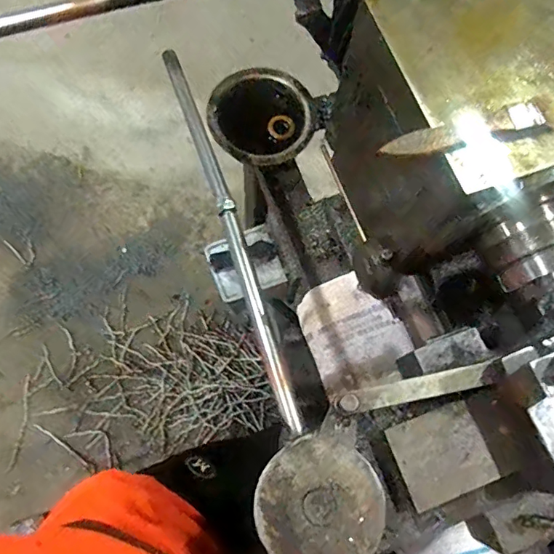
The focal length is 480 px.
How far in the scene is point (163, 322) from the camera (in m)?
1.286

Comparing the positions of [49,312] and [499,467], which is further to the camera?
[49,312]

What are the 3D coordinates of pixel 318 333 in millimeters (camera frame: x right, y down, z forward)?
(51, 70, 594)

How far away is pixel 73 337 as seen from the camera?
1.262m

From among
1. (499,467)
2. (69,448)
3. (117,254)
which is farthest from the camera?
(117,254)

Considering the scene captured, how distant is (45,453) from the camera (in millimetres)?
1190

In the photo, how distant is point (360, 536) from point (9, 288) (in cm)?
123.7

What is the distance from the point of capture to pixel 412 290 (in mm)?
468

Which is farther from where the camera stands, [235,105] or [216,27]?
[216,27]

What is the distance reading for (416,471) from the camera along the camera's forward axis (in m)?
0.386

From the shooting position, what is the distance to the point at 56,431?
1.205m

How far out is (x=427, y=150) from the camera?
312 mm

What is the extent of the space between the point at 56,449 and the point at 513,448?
1131 mm

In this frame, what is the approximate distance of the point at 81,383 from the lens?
4.055 feet

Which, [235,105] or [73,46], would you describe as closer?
[235,105]

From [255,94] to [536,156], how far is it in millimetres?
388

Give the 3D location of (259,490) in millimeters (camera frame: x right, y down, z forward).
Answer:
(-14, 166, 373)

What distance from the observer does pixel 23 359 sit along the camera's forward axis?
1250 millimetres

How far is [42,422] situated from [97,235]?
515mm

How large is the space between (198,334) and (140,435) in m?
0.287

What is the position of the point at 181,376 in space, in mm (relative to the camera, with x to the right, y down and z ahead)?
(-248, 260, 1244)

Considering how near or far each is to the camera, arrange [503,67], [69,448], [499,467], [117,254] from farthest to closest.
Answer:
[117,254], [69,448], [499,467], [503,67]

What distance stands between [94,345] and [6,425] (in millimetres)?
284
